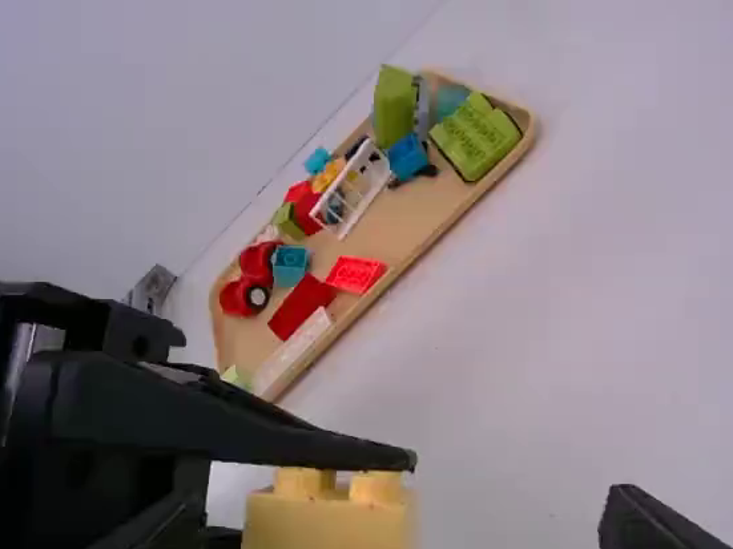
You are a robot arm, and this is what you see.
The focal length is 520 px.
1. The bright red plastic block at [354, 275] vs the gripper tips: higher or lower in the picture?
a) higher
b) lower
a
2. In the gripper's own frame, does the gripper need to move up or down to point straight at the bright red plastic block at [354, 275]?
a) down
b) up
a
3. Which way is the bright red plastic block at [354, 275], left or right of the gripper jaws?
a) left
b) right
a
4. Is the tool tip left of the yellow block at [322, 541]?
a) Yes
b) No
b
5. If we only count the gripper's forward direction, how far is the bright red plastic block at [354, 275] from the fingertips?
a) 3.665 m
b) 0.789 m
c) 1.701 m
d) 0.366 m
d
